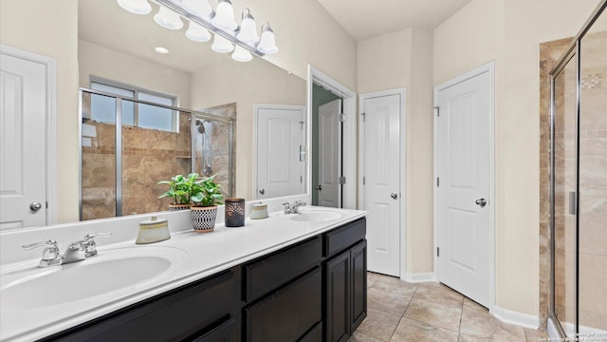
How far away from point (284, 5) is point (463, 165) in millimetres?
2131

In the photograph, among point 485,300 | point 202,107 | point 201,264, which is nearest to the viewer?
point 201,264

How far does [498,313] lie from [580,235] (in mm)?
964

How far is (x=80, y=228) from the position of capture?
3.36 ft

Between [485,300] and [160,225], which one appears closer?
[160,225]

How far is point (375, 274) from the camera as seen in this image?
3203 millimetres

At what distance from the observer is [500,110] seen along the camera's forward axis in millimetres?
2305

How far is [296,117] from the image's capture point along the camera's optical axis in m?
2.28

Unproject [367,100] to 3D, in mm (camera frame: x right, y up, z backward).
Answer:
(747, 825, -3270)

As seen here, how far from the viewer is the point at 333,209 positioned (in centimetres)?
225

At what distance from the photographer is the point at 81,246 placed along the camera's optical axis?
0.94 metres

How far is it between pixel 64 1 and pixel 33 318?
1067mm

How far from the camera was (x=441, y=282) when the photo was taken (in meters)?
2.91

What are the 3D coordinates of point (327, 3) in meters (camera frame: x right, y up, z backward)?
(0.23, 1.57, -2.62)

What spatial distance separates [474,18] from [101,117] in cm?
299

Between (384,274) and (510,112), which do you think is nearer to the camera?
(510,112)

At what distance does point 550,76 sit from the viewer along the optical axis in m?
2.08

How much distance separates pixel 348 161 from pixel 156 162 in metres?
2.29

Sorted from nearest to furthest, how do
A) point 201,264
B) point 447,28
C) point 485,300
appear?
point 201,264, point 485,300, point 447,28

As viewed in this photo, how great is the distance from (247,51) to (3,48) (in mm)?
1181

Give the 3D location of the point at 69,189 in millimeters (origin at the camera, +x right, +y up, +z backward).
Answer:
(-855, -68, -1024)

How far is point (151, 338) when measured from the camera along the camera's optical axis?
728mm

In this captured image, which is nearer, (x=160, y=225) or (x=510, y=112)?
(x=160, y=225)
